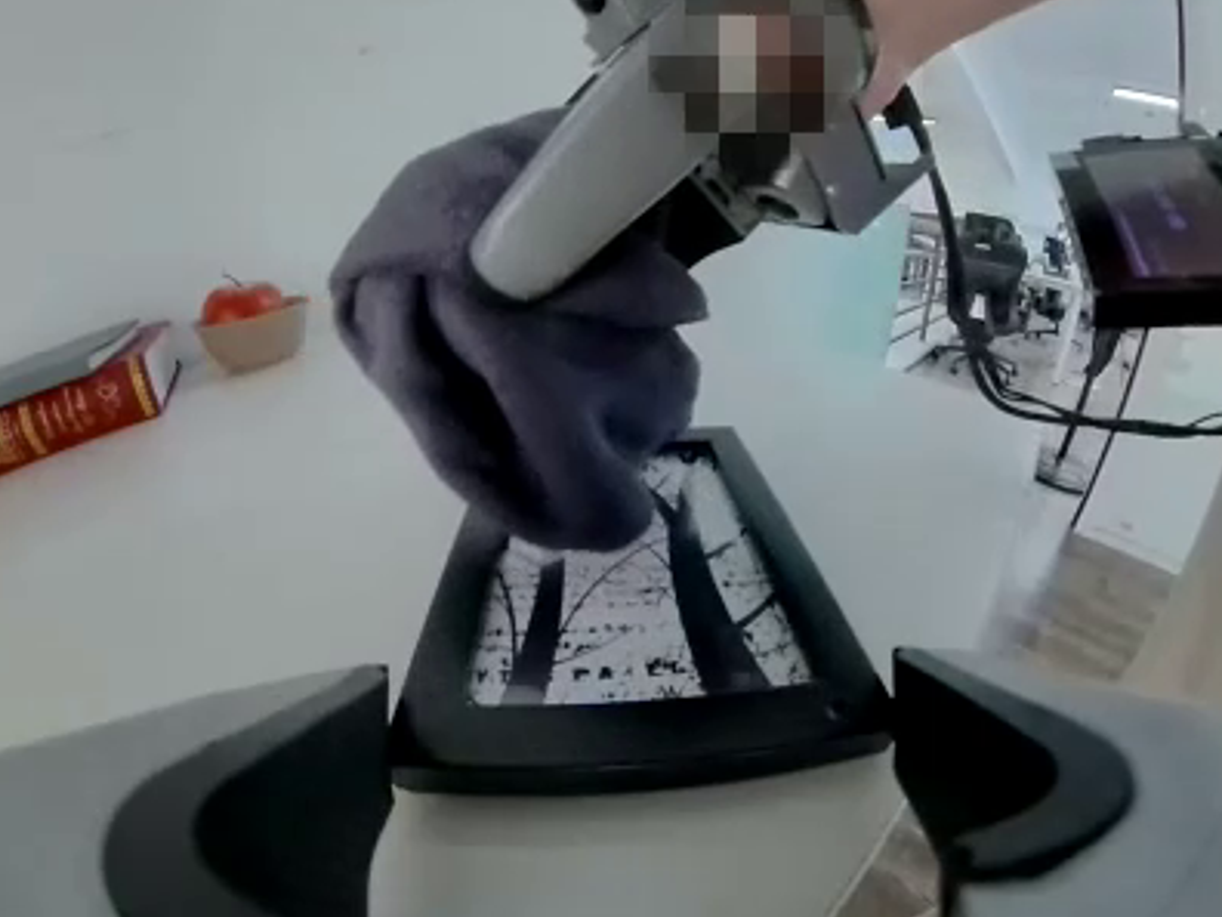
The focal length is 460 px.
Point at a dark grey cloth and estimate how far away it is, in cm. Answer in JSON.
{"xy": [541, 409], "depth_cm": 12.7}
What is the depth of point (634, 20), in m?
0.136
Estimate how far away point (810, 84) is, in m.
0.126
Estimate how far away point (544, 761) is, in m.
0.085
